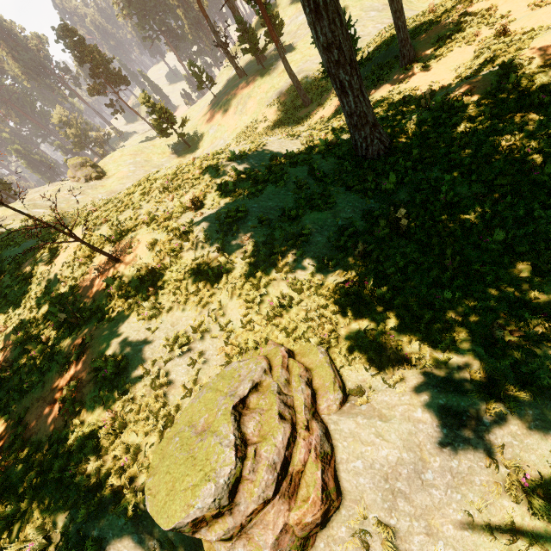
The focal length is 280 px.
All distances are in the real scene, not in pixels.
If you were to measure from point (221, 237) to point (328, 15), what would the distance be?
679 cm

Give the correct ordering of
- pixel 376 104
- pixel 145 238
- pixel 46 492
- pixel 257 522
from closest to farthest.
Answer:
1. pixel 257 522
2. pixel 46 492
3. pixel 145 238
4. pixel 376 104

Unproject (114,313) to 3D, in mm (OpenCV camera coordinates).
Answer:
(-5264, 1249, 8984)

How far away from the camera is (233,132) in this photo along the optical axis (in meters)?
36.6

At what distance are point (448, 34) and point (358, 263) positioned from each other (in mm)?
17158

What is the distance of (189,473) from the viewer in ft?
12.8

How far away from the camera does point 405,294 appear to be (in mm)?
6621

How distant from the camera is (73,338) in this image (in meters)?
8.91

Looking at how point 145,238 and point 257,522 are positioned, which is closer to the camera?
point 257,522

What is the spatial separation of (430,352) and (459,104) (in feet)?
31.6

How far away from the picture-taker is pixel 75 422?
6.79 meters

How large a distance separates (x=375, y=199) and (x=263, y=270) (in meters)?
4.50

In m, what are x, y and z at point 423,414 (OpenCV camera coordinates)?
(2.57, 2.42, 4.80)

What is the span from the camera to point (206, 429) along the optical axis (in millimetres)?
4715

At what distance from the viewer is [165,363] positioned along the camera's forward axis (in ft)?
23.5

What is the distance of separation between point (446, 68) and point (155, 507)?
66.4ft

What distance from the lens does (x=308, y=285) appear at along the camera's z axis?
745 centimetres

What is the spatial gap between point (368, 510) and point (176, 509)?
300cm

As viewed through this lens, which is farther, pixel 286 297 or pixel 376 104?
pixel 376 104

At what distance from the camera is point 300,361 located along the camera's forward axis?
6.32 metres

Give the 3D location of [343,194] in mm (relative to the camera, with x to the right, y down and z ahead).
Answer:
(2370, -2817, 9539)

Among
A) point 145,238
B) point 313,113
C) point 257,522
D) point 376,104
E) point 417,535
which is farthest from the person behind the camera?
point 313,113
